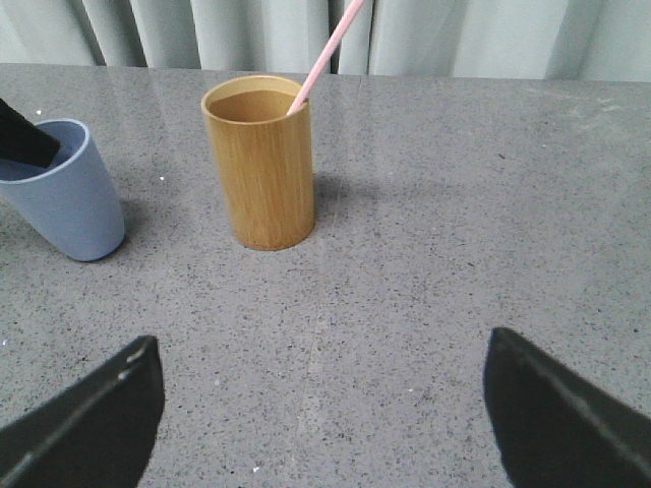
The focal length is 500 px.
Which direction, right or left, should a viewer glance to move from the bamboo cup at (260,144) over to the blue cup at (66,198) in this picture?
=> left
If the blue cup at (66,198) were dragged vertically to the bottom of the photo, would the bottom-left quarter contain it?
=> yes
